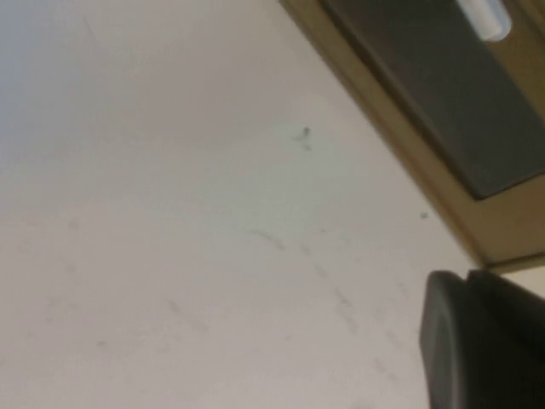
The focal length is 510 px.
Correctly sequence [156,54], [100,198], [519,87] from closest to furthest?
[519,87], [100,198], [156,54]

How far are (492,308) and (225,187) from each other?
0.246m

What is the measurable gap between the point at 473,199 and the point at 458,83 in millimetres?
81

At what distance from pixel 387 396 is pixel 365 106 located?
195 mm

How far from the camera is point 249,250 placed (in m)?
0.320

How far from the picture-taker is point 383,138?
0.372 metres

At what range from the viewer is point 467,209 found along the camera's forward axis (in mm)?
345

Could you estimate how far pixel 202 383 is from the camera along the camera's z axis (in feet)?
0.945

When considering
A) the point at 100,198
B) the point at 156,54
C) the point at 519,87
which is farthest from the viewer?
the point at 156,54

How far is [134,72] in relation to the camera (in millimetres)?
337

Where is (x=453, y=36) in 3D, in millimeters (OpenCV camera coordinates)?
(102, -95, 283)

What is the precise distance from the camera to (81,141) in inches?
12.31

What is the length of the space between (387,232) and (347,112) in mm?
91

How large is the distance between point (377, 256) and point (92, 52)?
23.0 centimetres

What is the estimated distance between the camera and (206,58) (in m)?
0.355

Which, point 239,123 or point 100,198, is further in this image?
point 239,123

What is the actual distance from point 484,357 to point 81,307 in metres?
0.246

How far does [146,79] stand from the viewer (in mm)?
338

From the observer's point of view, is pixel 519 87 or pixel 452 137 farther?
pixel 452 137

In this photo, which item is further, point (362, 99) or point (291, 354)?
point (362, 99)

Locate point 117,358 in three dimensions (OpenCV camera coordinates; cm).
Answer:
(-8.0, 8.0, 27.9)

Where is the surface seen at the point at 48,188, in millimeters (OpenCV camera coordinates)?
(-125, -12, 298)

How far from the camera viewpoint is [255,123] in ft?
1.148
